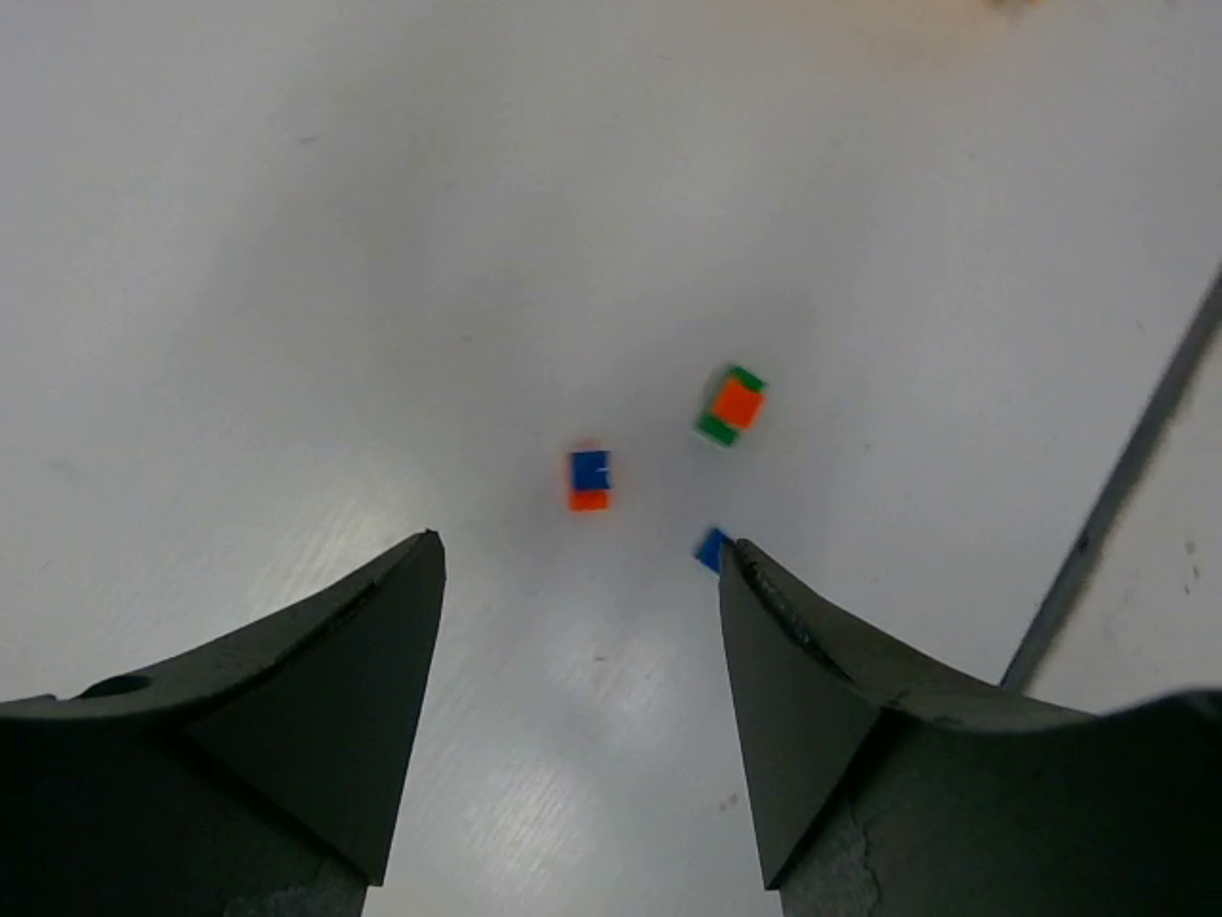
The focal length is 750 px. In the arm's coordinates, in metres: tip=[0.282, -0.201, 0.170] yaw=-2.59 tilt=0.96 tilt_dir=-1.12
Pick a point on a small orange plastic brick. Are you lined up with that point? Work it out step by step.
Small orange plastic brick: pixel (736, 405)
Spot straight below the gripper: (545, 532)
Error right in the picture ≈ 0.077 m
Error up in the picture ≈ 0.052 m
Picture right, in the arm's axes = (cos(yaw), sin(yaw)) = (cos(-2.59), sin(-2.59)) = (-0.852, -0.524)
Picture up, in the arm's axes = (-sin(yaw), cos(yaw)) = (0.524, -0.852)
Move = error right × picture right + error up × picture up = 0.077 × (-0.852, -0.524) + 0.052 × (0.524, -0.852) = (-0.038, -0.085) m
Target = tip + move = (0.282, -0.201) + (-0.038, -0.085) = (0.244, -0.286) m
Length of the move = √((-0.038)² + (-0.085)²) = 0.093 m
Lined up (within 0.02 m)? 0.093 ≥ 0.02, so no
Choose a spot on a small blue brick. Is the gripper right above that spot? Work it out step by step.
Small blue brick: pixel (592, 476)
Spot straight below the gripper: (545, 532)
Error right in the picture ≈ 0.019 m
Error up in the picture ≈ 0.023 m
Picture right, in the arm's axes = (cos(yaw), sin(yaw)) = (cos(-2.59), sin(-2.59)) = (-0.852, -0.524)
Picture up, in the arm's axes = (-sin(yaw), cos(yaw)) = (0.524, -0.852)
Move = error right × picture right + error up × picture up = 0.019 × (-0.852, -0.524) + 0.023 × (0.524, -0.852) = (-0.004, -0.030) m
Target = tip + move = (0.282, -0.201) + (-0.004, -0.030) = (0.278, -0.231) m
Length of the move = √((-0.004)² + (-0.030)²) = 0.030 m
Lined up (within 0.02 m)? 0.030 ≥ 0.02, so no
